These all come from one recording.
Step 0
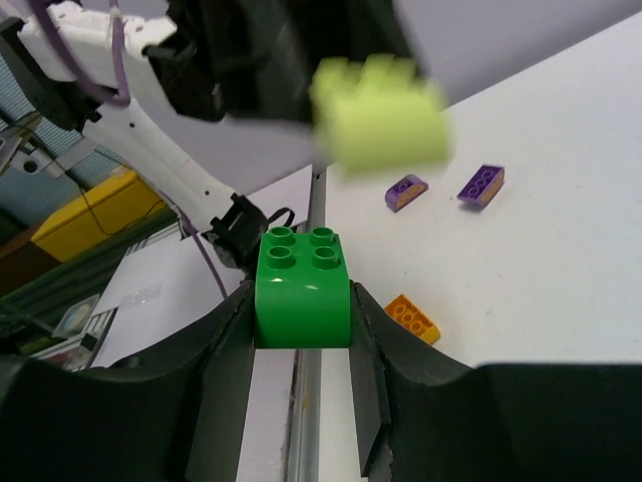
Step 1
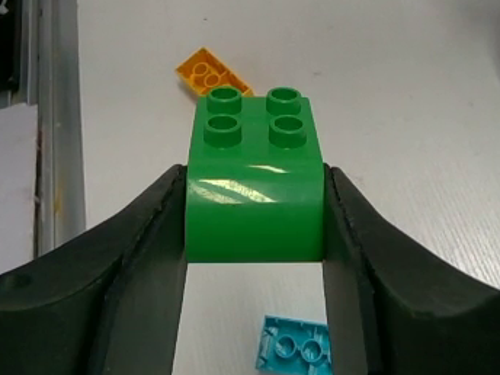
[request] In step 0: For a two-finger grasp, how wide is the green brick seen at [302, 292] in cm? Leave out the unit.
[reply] 3.2
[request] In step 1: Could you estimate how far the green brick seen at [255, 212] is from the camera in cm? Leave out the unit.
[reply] 12.7
